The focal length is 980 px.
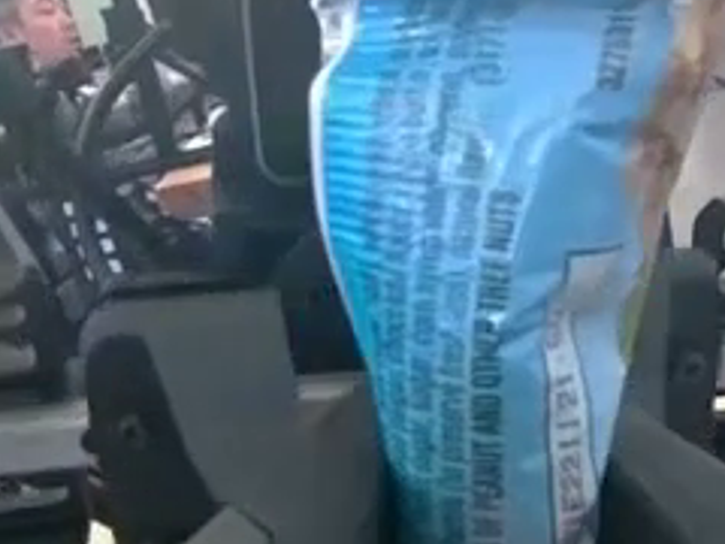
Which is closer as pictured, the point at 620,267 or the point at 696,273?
the point at 620,267

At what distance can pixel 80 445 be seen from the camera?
17.7 centimetres

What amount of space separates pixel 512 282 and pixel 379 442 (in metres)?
0.020

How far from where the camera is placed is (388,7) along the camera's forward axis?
0.081 metres

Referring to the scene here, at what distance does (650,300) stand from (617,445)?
0.073m

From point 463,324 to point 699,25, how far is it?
3.1cm

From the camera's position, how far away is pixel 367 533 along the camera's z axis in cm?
7.6

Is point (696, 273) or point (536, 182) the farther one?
point (696, 273)

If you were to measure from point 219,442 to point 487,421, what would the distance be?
7.9cm

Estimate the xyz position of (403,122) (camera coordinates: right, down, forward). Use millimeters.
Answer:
(3, -12, 80)

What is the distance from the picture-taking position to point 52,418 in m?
0.175

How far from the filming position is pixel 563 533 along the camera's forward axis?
0.084 meters

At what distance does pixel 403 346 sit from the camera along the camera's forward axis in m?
0.083

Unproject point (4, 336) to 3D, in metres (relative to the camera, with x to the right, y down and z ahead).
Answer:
(-0.063, 0.012, 0.177)

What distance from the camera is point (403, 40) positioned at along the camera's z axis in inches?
3.15

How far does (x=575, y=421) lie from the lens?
0.269 feet

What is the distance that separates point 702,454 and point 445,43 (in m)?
0.041

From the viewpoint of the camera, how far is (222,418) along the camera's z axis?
15.2 cm

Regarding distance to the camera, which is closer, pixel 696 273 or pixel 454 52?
pixel 454 52

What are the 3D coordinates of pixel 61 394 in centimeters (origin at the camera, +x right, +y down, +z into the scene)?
(-5.4, 2.2, 18.0)
